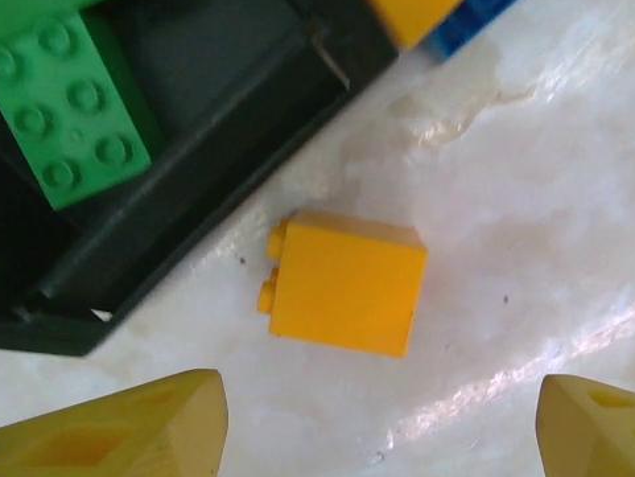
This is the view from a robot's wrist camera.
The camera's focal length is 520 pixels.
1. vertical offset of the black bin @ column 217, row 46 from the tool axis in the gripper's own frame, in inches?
1.8 inches up
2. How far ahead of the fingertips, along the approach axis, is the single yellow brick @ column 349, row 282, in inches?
1.9 inches
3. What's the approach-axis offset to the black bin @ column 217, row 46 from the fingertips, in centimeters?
9.5 centimeters
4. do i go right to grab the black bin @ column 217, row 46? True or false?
False
